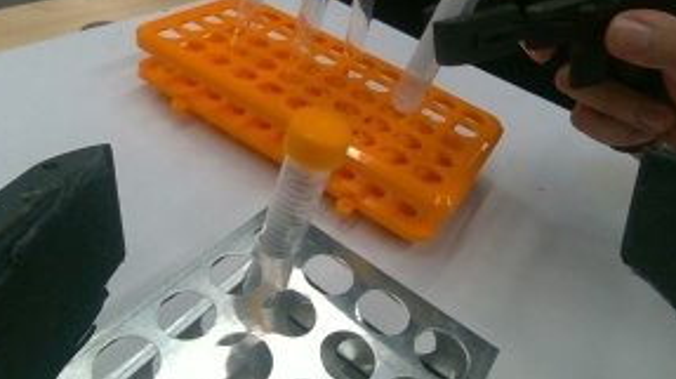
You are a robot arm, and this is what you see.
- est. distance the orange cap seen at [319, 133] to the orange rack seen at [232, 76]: 179 millimeters
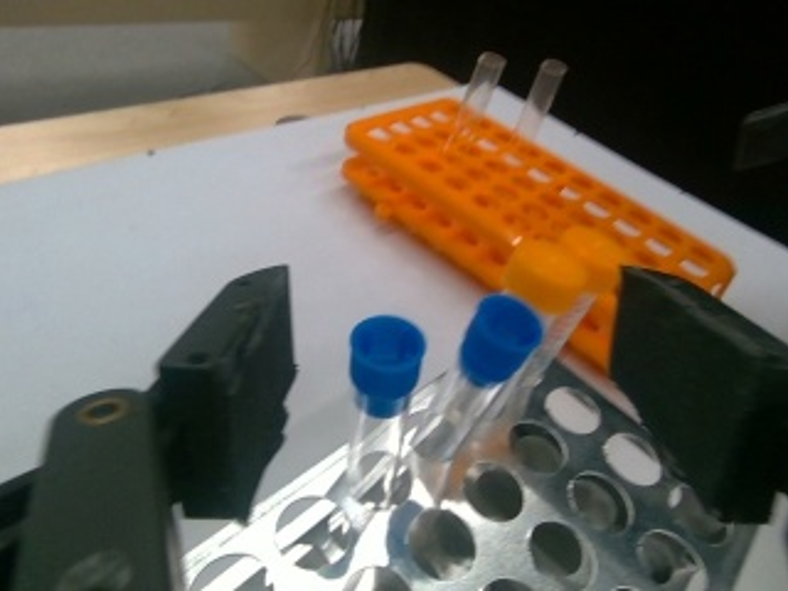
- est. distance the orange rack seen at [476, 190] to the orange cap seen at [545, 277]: 197 millimeters
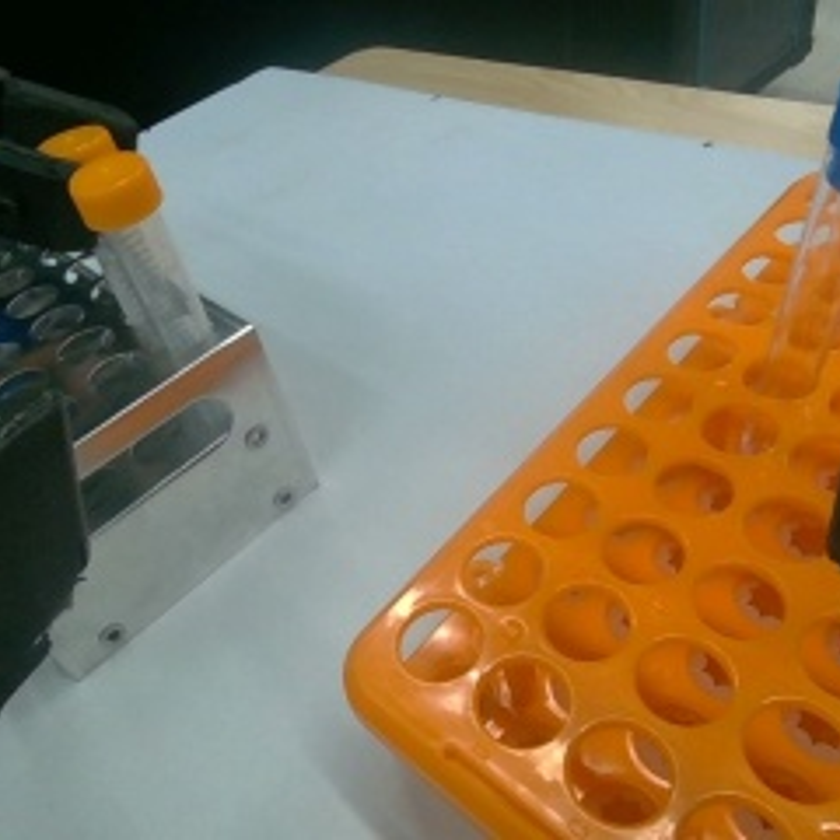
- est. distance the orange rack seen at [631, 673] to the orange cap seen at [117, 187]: 164 millimeters
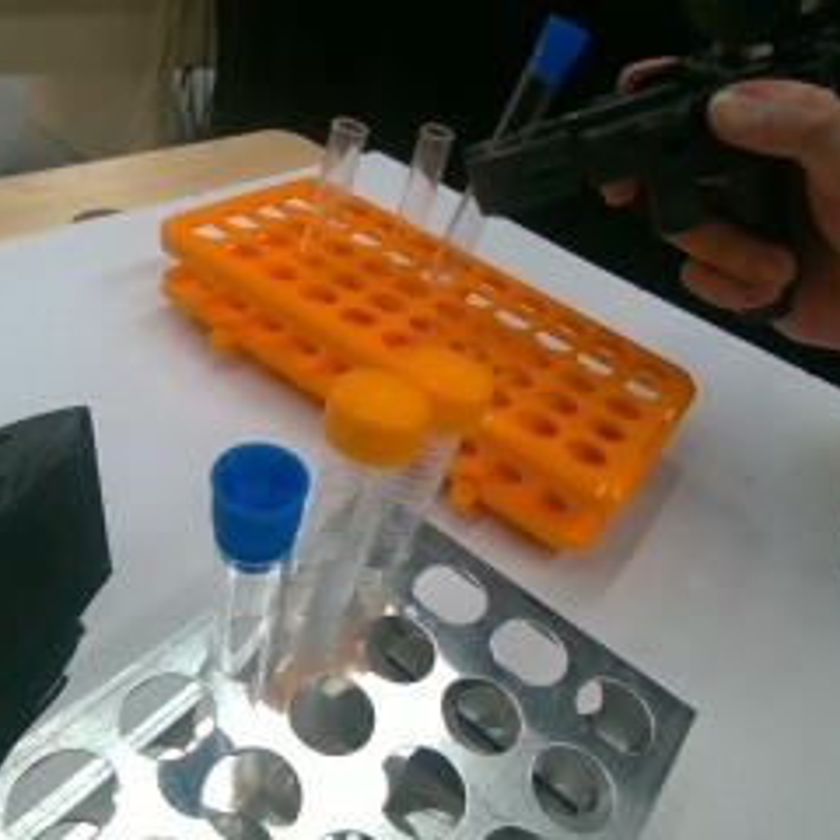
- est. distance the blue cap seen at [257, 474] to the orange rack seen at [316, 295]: 224 millimeters
